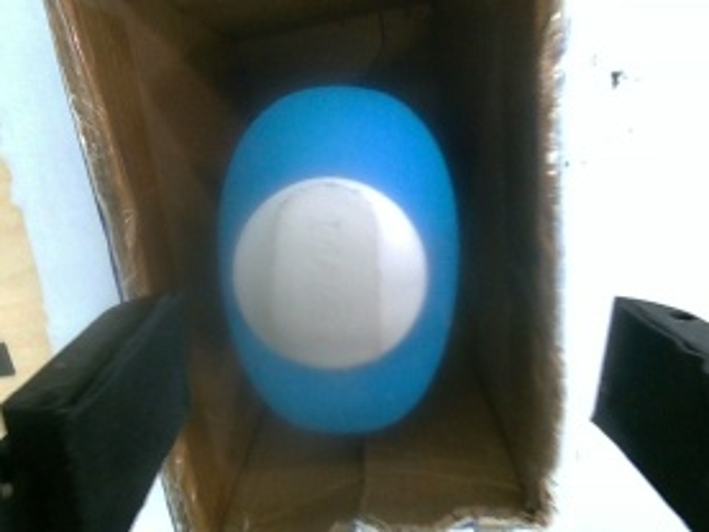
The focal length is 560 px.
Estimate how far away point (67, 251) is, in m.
0.31
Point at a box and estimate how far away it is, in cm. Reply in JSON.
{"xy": [177, 65], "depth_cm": 17.0}
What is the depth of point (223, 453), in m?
0.17
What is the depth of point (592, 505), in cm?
31.7
